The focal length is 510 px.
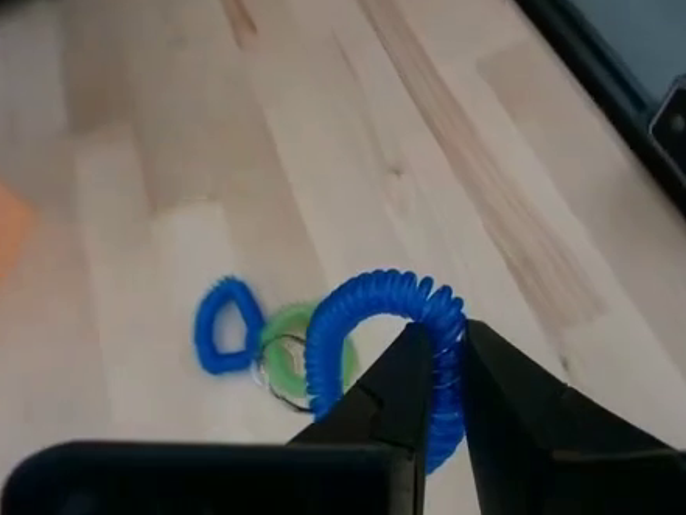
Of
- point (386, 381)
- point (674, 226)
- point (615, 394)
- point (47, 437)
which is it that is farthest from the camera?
point (47, 437)

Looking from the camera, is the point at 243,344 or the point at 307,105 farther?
the point at 307,105

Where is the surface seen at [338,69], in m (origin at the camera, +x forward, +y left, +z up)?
(0.349, 0.002, 0.130)

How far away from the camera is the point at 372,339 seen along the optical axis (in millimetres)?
267

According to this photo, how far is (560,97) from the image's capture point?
29.7 centimetres

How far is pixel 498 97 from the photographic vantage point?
30.8 cm

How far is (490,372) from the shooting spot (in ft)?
0.25

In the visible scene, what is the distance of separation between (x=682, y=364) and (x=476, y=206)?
5.13 inches

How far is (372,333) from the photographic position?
26.8 centimetres

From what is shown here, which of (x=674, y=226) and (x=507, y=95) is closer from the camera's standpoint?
(x=674, y=226)

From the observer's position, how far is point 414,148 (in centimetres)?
30.8

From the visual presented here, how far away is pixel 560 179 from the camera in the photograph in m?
0.28

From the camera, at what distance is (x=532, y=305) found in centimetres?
25.3

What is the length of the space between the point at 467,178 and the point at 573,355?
0.12m

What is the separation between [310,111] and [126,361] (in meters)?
0.19

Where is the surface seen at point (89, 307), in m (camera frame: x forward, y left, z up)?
(0.322, 0.154, -0.031)

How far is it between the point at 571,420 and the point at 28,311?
353 millimetres
